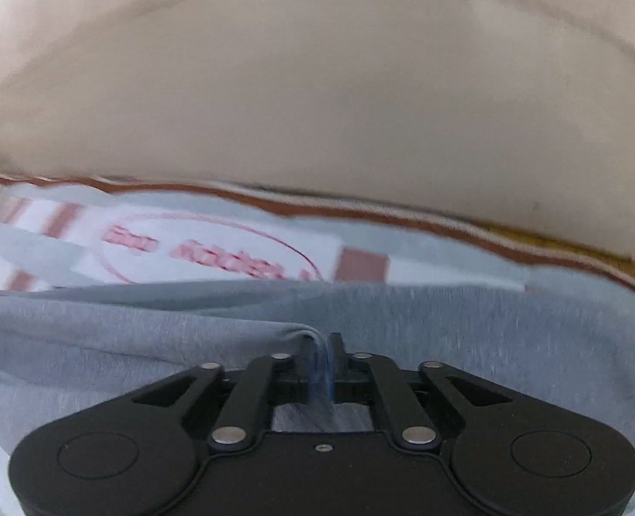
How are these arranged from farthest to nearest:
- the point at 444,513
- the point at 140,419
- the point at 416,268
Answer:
the point at 416,268 > the point at 140,419 > the point at 444,513

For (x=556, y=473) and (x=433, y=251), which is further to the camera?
(x=433, y=251)

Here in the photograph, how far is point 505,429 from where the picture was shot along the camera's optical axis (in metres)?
0.05

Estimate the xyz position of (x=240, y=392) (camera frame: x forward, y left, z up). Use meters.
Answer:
(0.071, 0.019, -0.033)

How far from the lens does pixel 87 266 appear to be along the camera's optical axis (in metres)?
0.30

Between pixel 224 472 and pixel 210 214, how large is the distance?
32.1 cm

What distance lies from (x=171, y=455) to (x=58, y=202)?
0.53 m

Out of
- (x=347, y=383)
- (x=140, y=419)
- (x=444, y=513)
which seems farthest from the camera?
(x=347, y=383)

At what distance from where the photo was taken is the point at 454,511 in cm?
3.3

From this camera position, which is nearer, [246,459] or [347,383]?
[246,459]

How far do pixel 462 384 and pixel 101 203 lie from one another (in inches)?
18.07

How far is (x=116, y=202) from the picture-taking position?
36.1 cm

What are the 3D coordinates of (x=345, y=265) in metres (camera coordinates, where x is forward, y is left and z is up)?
(0.296, -0.026, -0.007)

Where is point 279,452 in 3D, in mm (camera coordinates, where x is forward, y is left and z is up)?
(51, 7, -36)

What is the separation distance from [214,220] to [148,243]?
7.9cm

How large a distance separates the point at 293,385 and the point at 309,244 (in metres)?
0.23

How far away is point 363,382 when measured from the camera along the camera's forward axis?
0.09 metres

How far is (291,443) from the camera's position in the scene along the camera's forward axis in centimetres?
5.3

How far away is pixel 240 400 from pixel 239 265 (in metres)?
0.24

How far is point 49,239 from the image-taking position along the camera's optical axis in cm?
32.7

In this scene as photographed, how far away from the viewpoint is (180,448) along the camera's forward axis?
0.05 metres

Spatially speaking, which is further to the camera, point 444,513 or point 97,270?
point 97,270

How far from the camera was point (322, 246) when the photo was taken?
1.011ft
